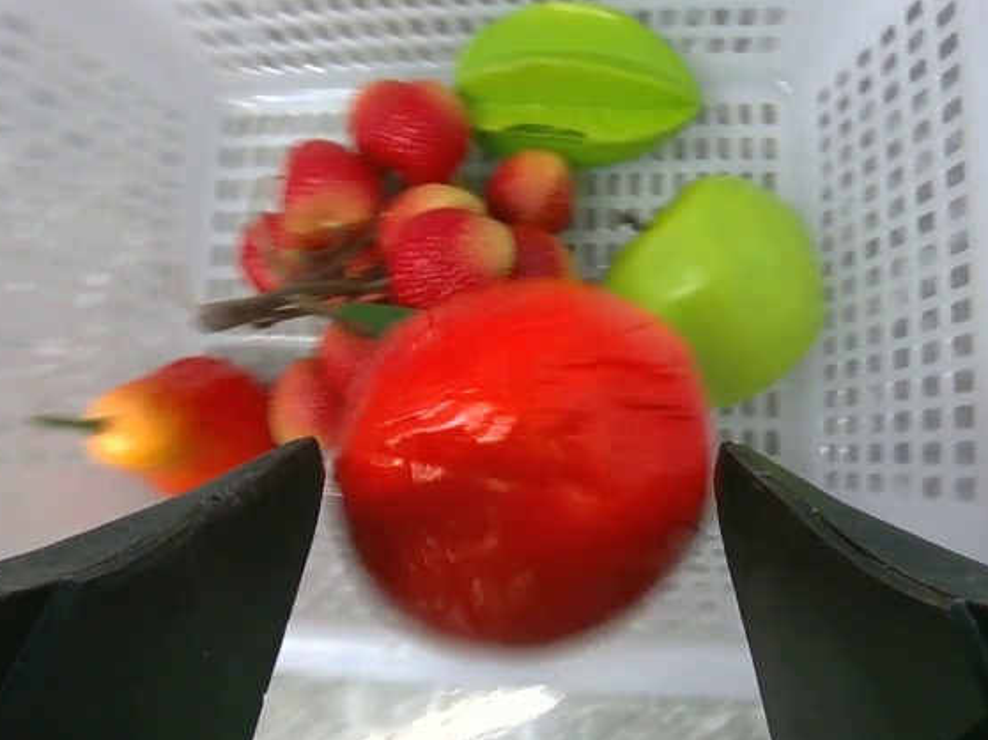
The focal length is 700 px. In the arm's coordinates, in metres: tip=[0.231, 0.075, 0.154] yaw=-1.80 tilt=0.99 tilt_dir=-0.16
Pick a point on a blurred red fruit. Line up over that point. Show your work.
Blurred red fruit: pixel (526, 459)
Going straight down, the gripper lands at: (514, 461)
Offset right in the image ≈ 0.006 m
Offset up in the image ≈ 0.000 m
Image right, in the arm's axes = (cos(yaw), sin(yaw)) = (cos(-1.80), sin(-1.80)) = (-0.227, -0.974)
Image up, in the arm's axes = (-sin(yaw), cos(yaw)) = (0.974, -0.227)
Move = offset right × image right + offset up × image up = 0.006 × (-0.227, -0.974) + 0.000 × (0.974, -0.227) = (-0.001, -0.006) m
Target = tip + move = (0.231, 0.075) + (-0.001, -0.006) = (0.230, 0.069) m
Distance to move = √((-0.001)² + (-0.006)²) = 0.006 m
Lined up to begin with (within 0.02 m)? 0.006 < 0.02, so yes
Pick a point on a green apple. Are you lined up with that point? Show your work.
Green apple: pixel (732, 284)
Going straight down, the gripper lands at: (514, 461)
Offset right in the image ≈ 0.058 m
Offset up in the image ≈ 0.056 m
Image right, in the arm's axes = (cos(yaw), sin(yaw)) = (cos(-1.80), sin(-1.80)) = (-0.227, -0.974)
Image up, in the arm's axes = (-sin(yaw), cos(yaw)) = (0.974, -0.227)
Move = offset right × image right + offset up × image up = 0.058 × (-0.227, -0.974) + 0.056 × (0.974, -0.227) = (0.041, -0.069) m
Target = tip + move = (0.231, 0.075) + (0.041, -0.069) = (0.272, 0.006) m
Distance to move = √(0.041² + (-0.069)²) = 0.080 m
Lined up (within 0.02 m)? 0.080 ≥ 0.02, so no
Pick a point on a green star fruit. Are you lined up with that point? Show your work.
Green star fruit: pixel (578, 77)
Going straight down, the gripper lands at: (514, 461)
Offset right in the image ≈ 0.008 m
Offset up in the image ≈ 0.142 m
Image right, in the arm's axes = (cos(yaw), sin(yaw)) = (cos(-1.80), sin(-1.80)) = (-0.227, -0.974)
Image up, in the arm's axes = (-sin(yaw), cos(yaw)) = (0.974, -0.227)
Move = offset right × image right + offset up × image up = 0.008 × (-0.227, -0.974) + 0.142 × (0.974, -0.227) = (0.136, -0.040) m
Target = tip + move = (0.231, 0.075) + (0.136, -0.040) = (0.367, 0.035) m
Distance to move = √(0.136² + (-0.040)²) = 0.142 m
Lined up (within 0.02 m)? 0.142 ≥ 0.02, so no
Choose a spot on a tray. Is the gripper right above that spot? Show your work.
Tray: pixel (949, 220)
Going straight down, the gripper lands at: (514, 461)
Offset right in the image ≈ 0.122 m
Offset up in the image ≈ 0.072 m
Image right, in the arm's axes = (cos(yaw), sin(yaw)) = (cos(-1.80), sin(-1.80)) = (-0.227, -0.974)
Image up, in the arm's axes = (-sin(yaw), cos(yaw)) = (0.974, -0.227)
Move = offset right × image right + offset up × image up = 0.122 × (-0.227, -0.974) + 0.072 × (0.974, -0.227) = (0.042, -0.135) m
Target = tip + move = (0.231, 0.075) + (0.042, -0.135) = (0.273, -0.060) m
Distance to move = √(0.042² + (-0.135)²) = 0.141 m
Lined up (within 0.02 m)? 0.141 ≥ 0.02, so no
